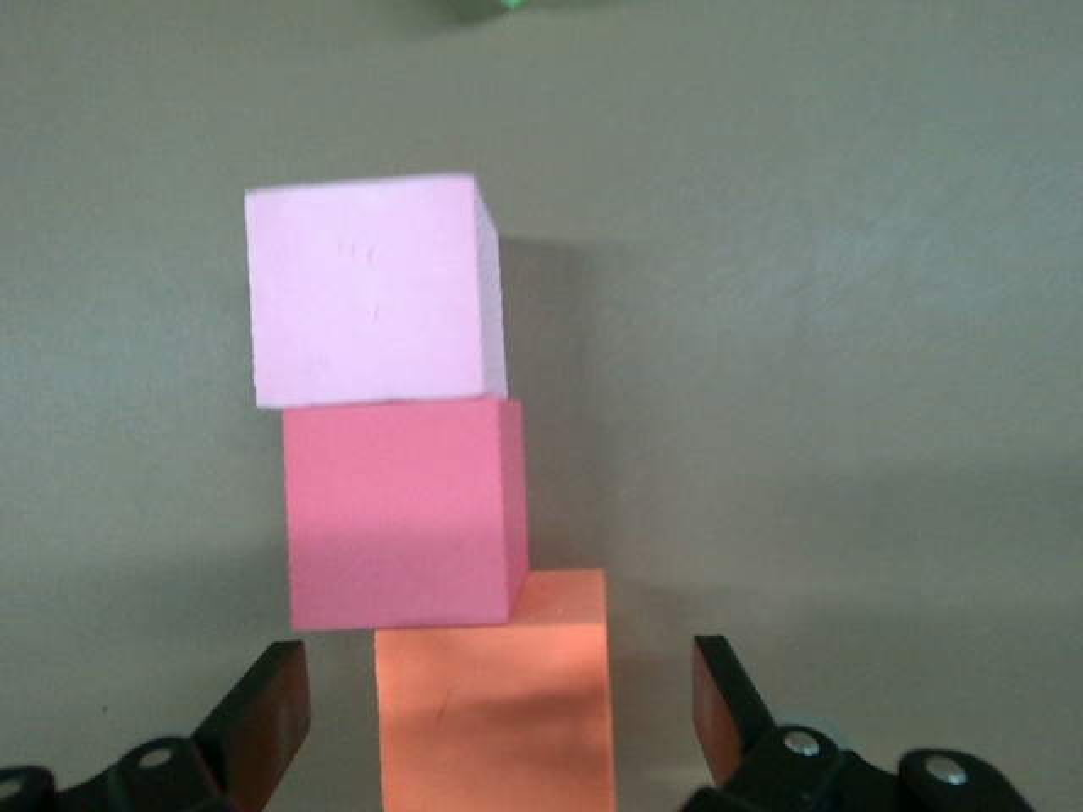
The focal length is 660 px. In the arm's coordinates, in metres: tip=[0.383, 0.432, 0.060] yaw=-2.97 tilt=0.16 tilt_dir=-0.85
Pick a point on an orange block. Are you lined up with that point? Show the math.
Orange block: at (494, 711)
Going straight down, the gripper lands at: (506, 637)
Gap right in the picture ~ -0.002 m
Gap up in the picture ~ -0.020 m
Picture right, in the arm's axes = (cos(yaw), sin(yaw)) = (cos(-2.97), sin(-2.97)) = (-0.985, -0.171)
Picture up, in the arm's axes = (-sin(yaw), cos(yaw)) = (0.171, -0.985)
Move = gap right * picture right + gap up * picture up = -0.002 * (-0.985, -0.171) + (-0.020) * (0.171, -0.985) = (-0.001, 0.020) m
Target = tip + move = (0.383, 0.432) + (-0.001, 0.020) = (0.382, 0.452) m
Length of the move = sqrt((-0.001)**2 + 0.020**2) = 0.02002 m
Lined up (within 0.02 m)? 0.02002 >= 0.02, so no
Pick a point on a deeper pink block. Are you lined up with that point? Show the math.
Deeper pink block: at (403, 491)
Going straight down, the gripper lands at: (506, 637)
Gap right in the picture ~ -0.026 m
Gap up in the picture ~ 0.039 m
Picture right, in the arm's axes = (cos(yaw), sin(yaw)) = (cos(-2.97), sin(-2.97)) = (-0.985, -0.171)
Picture up, in the arm's axes = (-sin(yaw), cos(yaw)) = (0.171, -0.985)
Move = gap right * picture right + gap up * picture up = -0.026 * (-0.985, -0.171) + 0.039 * (0.171, -0.985) = (0.032, -0.034) m
Target = tip + move = (0.383, 0.432) + (0.032, -0.034) = (0.415, 0.398) m
Length of the move = sqrt(0.032**2 + (-0.034)**2) = 0.047 m
Lined up (within 0.02 m)? 0.047 >= 0.02, so no
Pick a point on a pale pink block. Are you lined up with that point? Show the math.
Pale pink block: at (374, 274)
Going straight down, the gripper lands at: (506, 637)
Gap right in the picture ~ -0.033 m
Gap up in the picture ~ 0.096 m
Picture right, in the arm's axes = (cos(yaw), sin(yaw)) = (cos(-2.97), sin(-2.97)) = (-0.985, -0.171)
Picture up, in the arm's axes = (-sin(yaw), cos(yaw)) = (0.171, -0.985)
Move = gap right * picture right + gap up * picture up = -0.033 * (-0.985, -0.171) + 0.096 * (0.171, -0.985) = (0.049, -0.089) m
Target = tip + move = (0.383, 0.432) + (0.049, -0.089) = (0.432, 0.343) m
Length of the move = sqrt(0.049**2 + (-0.089)**2) = 0.102 m
Lined up (within 0.02 m)? 0.102 >= 0.02, so no
